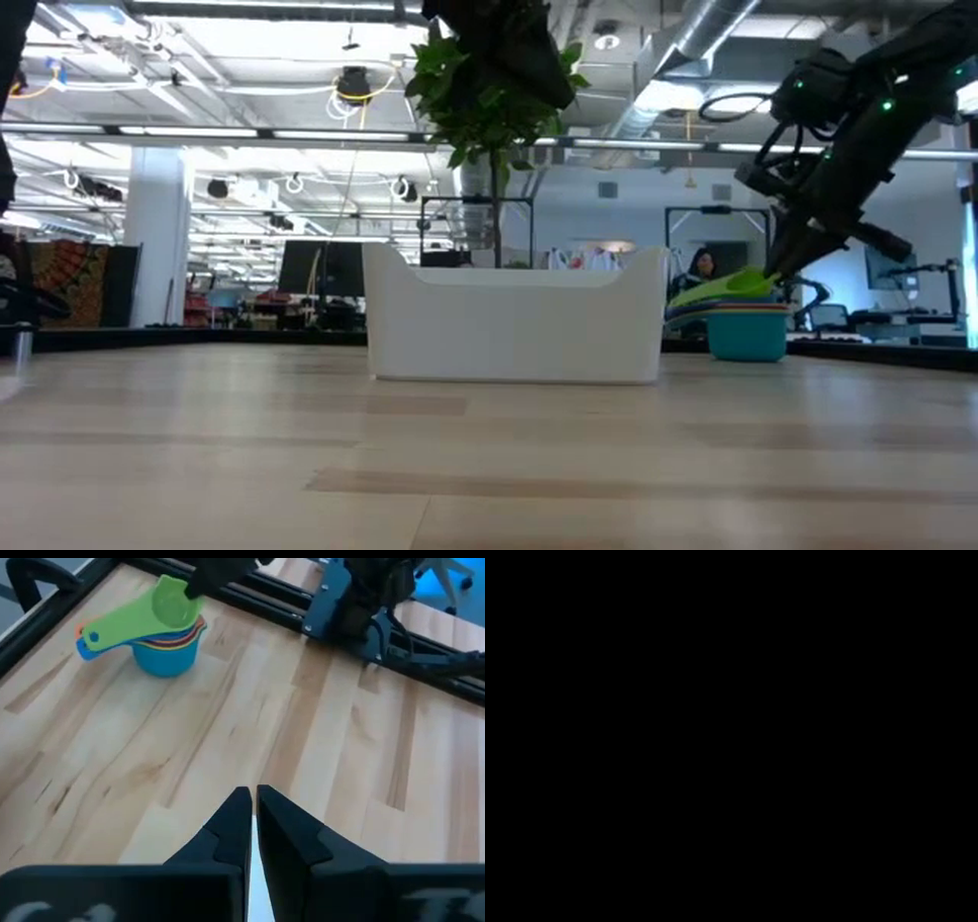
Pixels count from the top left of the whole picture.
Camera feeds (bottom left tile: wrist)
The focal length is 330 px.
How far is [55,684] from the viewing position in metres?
0.372

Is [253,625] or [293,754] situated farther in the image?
[253,625]

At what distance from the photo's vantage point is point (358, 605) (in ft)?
1.477

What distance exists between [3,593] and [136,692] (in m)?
1.583

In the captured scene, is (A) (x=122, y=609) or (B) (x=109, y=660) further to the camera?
(B) (x=109, y=660)

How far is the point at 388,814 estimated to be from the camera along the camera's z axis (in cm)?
38.8

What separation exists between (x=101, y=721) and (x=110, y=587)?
230 mm

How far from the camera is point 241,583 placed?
51.8 cm

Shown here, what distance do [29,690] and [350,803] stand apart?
39.3 centimetres

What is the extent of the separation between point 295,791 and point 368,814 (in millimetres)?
88

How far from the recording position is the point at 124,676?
400 mm

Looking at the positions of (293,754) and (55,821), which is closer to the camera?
(55,821)

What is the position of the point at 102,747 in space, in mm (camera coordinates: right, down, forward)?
(-154, 8, 350)

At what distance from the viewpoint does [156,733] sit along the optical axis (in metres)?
0.373

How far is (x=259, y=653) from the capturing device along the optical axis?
47.1cm

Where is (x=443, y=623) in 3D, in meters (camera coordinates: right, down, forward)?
(0.346, -0.201, 0.583)

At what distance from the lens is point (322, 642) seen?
1.671 ft
